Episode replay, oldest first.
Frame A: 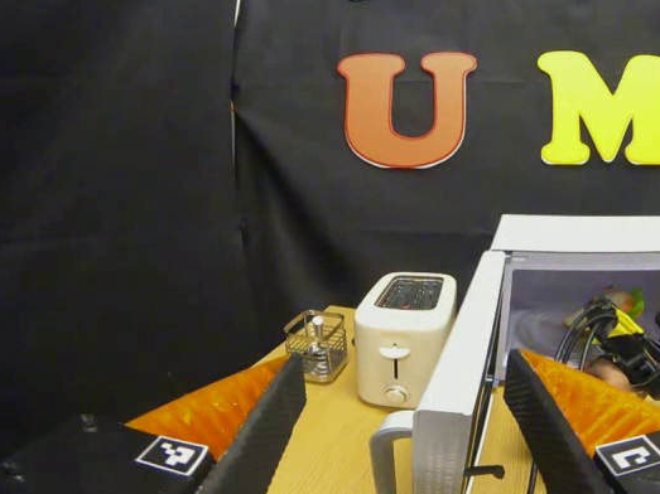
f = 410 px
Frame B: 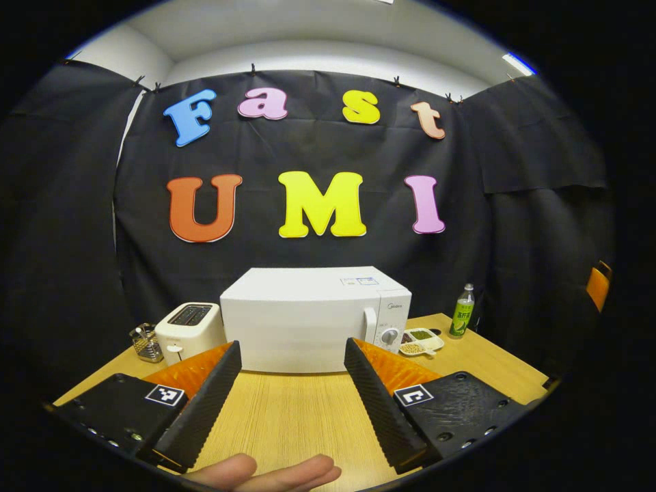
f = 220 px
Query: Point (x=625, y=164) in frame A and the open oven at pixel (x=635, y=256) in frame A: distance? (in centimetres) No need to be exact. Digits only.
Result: 48
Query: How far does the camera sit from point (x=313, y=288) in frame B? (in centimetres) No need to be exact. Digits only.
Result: 50
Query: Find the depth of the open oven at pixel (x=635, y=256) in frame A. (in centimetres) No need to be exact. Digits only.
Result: 40
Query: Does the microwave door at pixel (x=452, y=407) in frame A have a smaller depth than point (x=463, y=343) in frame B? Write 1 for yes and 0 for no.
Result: 1
